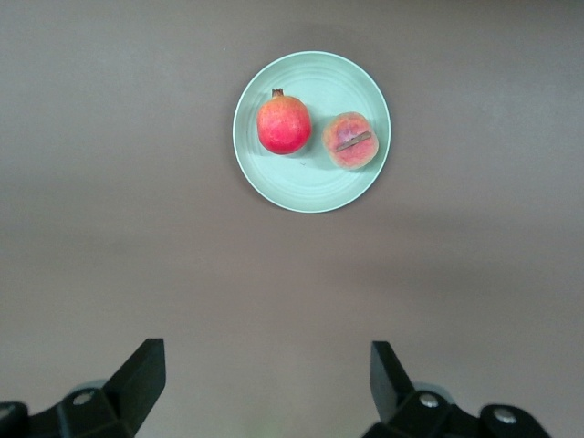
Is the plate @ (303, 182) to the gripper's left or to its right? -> right
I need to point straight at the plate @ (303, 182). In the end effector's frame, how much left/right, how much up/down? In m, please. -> right 0.028 and up 0.074
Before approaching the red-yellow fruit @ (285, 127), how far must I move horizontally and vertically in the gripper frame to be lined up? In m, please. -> right 0.002 and up 0.146
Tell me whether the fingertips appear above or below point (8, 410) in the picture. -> above
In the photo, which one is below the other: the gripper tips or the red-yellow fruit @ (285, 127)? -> the gripper tips
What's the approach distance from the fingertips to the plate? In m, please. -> 0.389
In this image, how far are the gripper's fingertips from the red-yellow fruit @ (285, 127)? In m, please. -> 0.350
